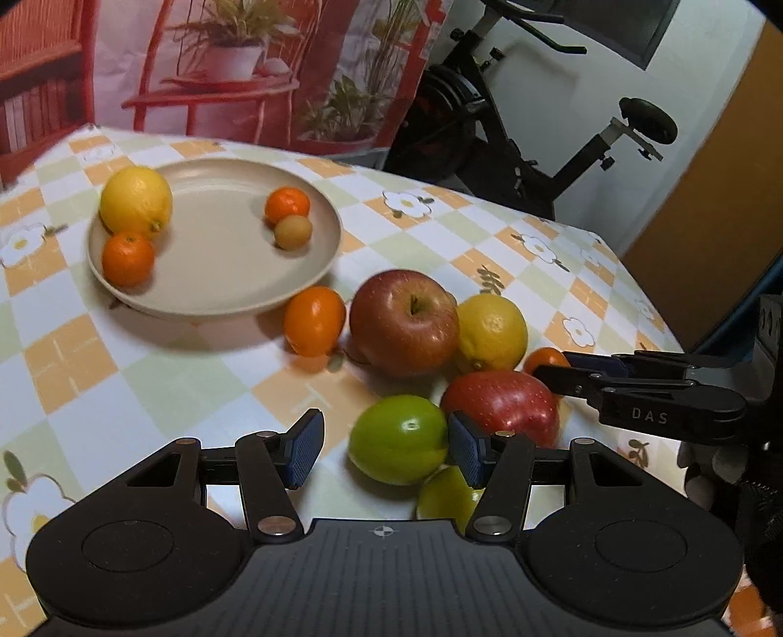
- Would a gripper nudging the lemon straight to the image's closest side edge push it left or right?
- Left.
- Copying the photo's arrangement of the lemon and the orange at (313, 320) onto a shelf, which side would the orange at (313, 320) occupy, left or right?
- Right.
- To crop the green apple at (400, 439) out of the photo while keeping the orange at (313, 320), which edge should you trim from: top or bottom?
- Bottom.
